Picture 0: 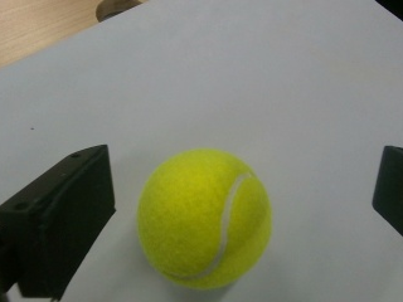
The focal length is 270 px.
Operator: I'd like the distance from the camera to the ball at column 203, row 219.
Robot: approx. 10.6 cm
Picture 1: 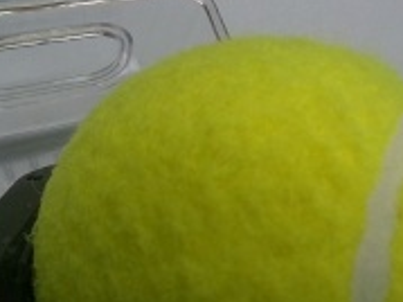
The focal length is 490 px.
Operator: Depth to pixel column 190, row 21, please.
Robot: approx. 16.7 cm
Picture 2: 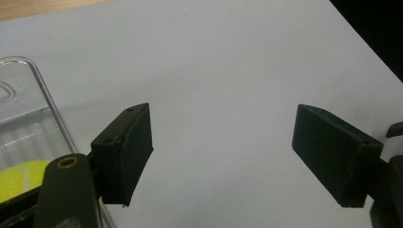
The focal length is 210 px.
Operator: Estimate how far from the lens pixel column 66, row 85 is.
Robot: approx. 21.2 cm
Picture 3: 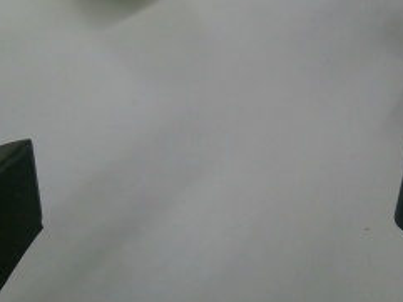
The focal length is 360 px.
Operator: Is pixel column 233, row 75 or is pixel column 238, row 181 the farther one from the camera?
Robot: pixel column 233, row 75
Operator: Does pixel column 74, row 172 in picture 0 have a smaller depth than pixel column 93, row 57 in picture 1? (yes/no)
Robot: yes
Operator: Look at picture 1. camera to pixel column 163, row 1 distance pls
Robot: approx. 16.0 cm
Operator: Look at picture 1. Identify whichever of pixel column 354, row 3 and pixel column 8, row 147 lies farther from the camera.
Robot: pixel column 354, row 3
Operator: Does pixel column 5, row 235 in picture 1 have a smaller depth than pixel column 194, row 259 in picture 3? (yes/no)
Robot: yes
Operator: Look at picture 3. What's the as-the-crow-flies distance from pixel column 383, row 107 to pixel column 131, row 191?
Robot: approx. 17.7 cm
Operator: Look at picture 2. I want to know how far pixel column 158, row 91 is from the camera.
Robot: approx. 24.2 cm
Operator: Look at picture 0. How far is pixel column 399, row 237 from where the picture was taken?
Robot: approx. 18.9 cm
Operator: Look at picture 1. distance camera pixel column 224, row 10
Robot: approx. 26.2 cm
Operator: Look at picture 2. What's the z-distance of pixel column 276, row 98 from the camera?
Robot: approx. 29.9 cm
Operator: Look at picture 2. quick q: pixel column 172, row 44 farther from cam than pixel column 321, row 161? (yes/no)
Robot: yes
